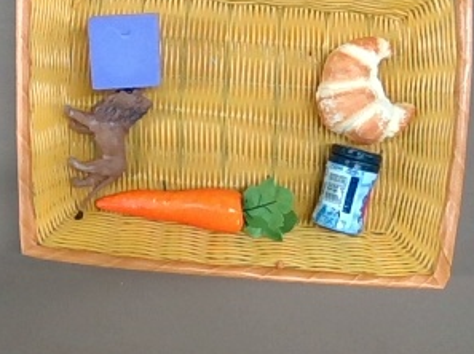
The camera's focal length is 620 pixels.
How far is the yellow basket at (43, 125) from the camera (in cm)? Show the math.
True size ≈ 39.2 cm
Edge pixels: (16, 99), (467, 129)
Size in the image = √((467 - 16)² + (129 - 99)²) = 452 px
Depth = focal length · true size / size in the image = 620 · 39.2 / 452 = 53.8 cm
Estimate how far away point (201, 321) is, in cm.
60.9
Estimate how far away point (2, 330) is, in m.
0.61
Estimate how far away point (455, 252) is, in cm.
59.9
